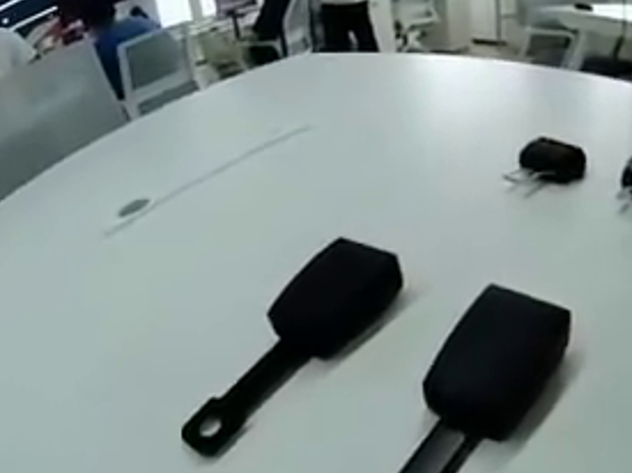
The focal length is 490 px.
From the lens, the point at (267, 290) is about 316 mm away.
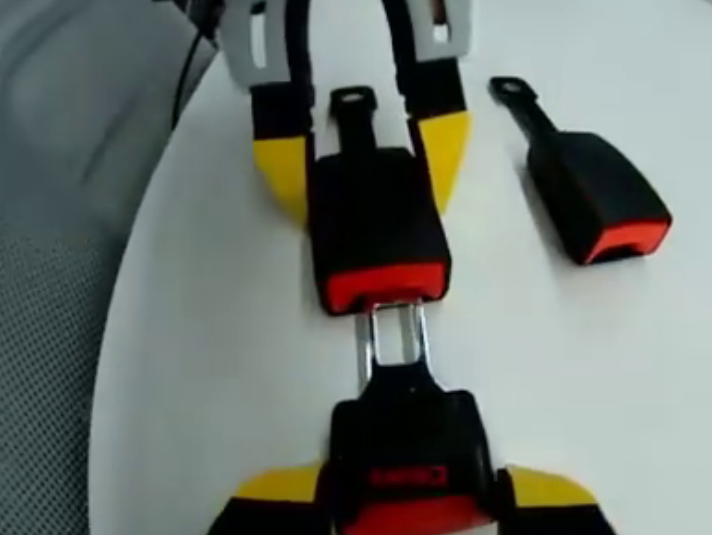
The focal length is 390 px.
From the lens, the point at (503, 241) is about 166 mm away.
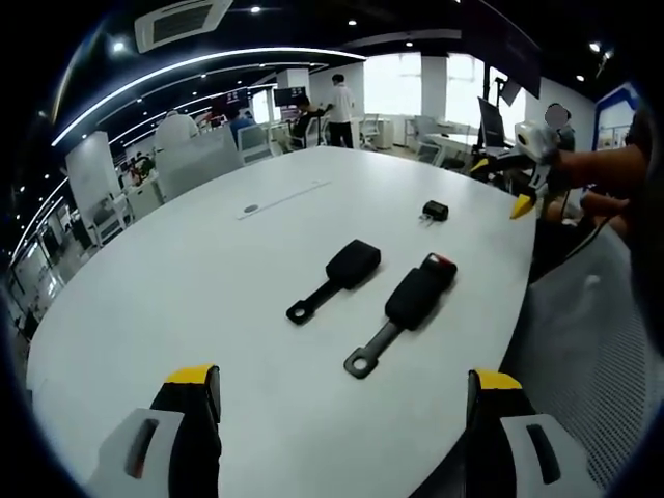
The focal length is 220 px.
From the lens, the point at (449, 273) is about 276 mm away.
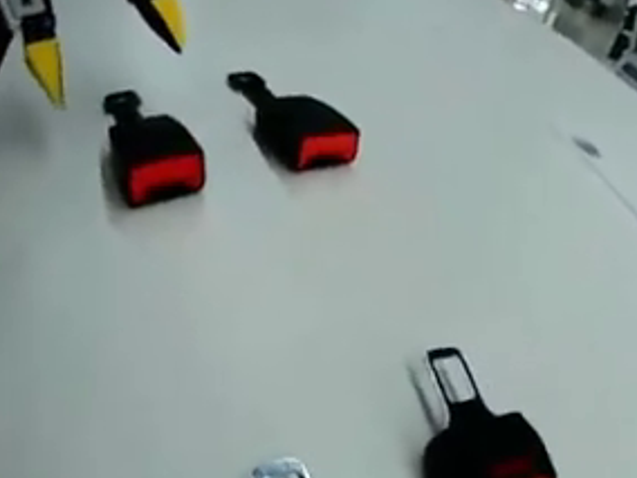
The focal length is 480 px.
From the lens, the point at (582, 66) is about 831 mm away.
